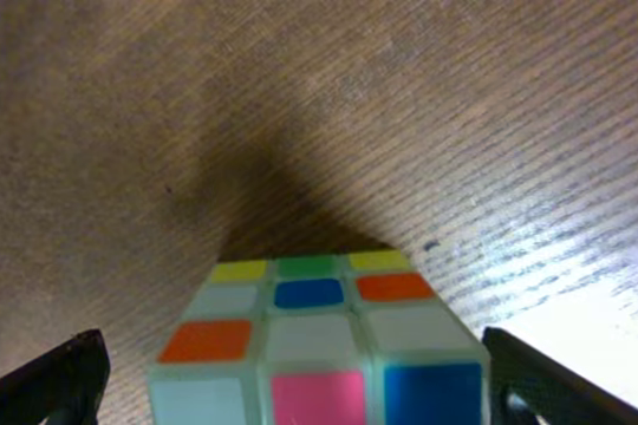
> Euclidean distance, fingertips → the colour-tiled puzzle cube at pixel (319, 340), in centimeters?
2.9
